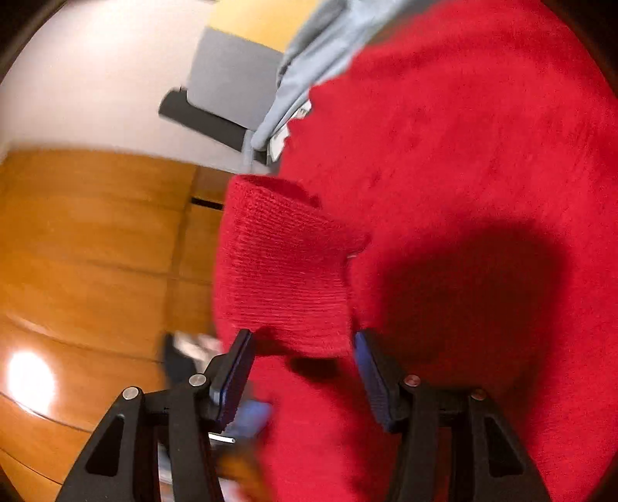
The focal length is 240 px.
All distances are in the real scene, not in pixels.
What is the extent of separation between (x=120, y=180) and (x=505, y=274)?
1.554m

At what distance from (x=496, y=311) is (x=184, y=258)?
1.181 meters

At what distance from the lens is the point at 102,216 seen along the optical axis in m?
0.889

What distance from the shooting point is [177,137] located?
1.087 meters

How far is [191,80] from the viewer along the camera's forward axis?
2.192 ft

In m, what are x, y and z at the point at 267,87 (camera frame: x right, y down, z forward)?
(-0.137, -0.668, 0.686)

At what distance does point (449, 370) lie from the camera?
0.096 meters

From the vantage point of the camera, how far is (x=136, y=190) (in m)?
1.032

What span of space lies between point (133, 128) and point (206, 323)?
3.949 feet

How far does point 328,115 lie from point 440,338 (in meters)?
0.230

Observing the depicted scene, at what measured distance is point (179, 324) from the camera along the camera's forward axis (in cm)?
93.8

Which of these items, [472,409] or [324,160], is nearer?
[472,409]

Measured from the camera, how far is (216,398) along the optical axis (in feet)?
0.228

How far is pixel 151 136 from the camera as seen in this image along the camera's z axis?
3.376ft

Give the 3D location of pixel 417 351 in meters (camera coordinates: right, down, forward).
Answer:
(0.061, 0.045, 0.113)

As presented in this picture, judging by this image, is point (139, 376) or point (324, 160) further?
point (139, 376)

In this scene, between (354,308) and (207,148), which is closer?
(354,308)

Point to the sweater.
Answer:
(464, 155)
